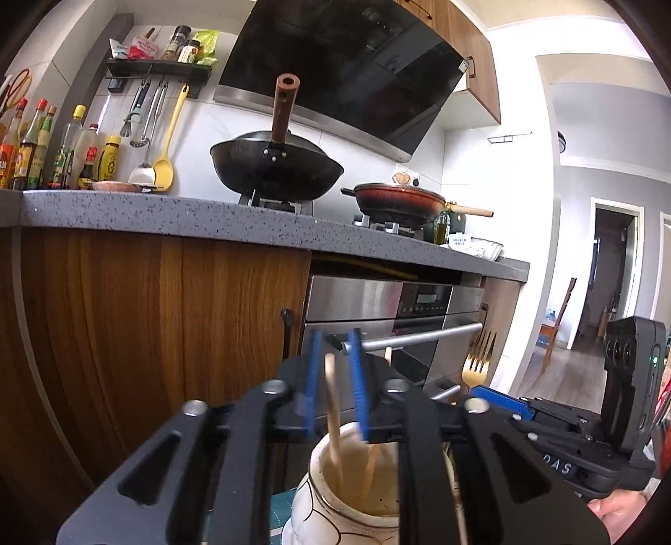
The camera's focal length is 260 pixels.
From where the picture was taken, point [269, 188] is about 552mm away.
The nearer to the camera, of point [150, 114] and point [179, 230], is point [179, 230].
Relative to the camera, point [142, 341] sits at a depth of 270mm.
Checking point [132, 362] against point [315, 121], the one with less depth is point [132, 362].
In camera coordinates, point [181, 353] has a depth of 303mm.
